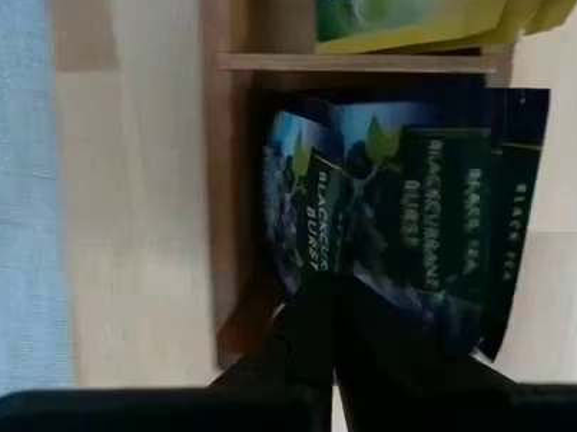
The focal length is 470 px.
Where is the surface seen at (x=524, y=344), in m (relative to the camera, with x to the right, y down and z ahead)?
(0.092, 0.050, 0.179)

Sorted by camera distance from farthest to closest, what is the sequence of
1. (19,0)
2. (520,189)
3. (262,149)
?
1. (19,0)
2. (262,149)
3. (520,189)

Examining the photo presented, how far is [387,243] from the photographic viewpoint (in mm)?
110

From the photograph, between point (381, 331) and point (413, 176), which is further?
point (413, 176)

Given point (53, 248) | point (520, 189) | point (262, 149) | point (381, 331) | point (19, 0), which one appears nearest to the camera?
point (381, 331)

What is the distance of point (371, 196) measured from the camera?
111 mm

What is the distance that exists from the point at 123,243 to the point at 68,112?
0.182 ft

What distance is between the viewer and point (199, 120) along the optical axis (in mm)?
172

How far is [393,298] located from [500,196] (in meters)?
0.033

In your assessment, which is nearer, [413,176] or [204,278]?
[413,176]

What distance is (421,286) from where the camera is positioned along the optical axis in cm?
10.7

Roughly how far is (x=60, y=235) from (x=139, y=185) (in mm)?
42

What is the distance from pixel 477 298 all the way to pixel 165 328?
0.136 meters

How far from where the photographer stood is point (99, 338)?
0.203 metres

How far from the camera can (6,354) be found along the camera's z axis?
21.1cm

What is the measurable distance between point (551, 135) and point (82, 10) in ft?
0.566

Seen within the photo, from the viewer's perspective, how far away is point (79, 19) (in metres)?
0.168

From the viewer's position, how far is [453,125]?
102 mm

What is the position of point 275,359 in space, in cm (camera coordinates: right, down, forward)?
(-0.2, 2.0, 6.5)

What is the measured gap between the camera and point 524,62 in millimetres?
153

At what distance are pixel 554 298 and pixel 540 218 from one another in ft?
0.106

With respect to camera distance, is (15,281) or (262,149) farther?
(15,281)

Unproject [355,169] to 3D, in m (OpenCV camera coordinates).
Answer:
(0.016, -0.011, 0.112)
